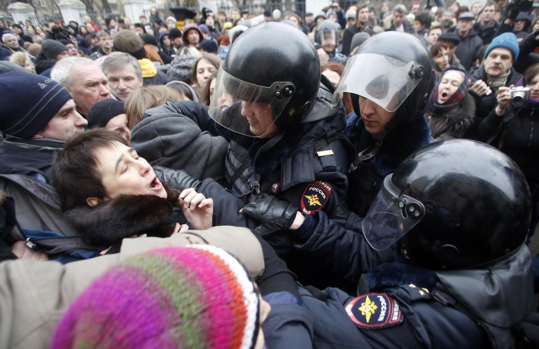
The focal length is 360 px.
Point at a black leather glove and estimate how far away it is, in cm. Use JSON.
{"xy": [271, 211], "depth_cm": 96.5}
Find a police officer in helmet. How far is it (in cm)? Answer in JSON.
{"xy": [280, 127], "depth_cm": 110.5}
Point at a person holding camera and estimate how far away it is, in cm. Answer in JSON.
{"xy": [493, 77], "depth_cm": 202.5}
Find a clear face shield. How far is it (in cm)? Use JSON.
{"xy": [379, 79], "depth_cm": 107.9}
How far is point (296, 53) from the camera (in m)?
1.050
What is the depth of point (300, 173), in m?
0.991
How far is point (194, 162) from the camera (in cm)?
120.2
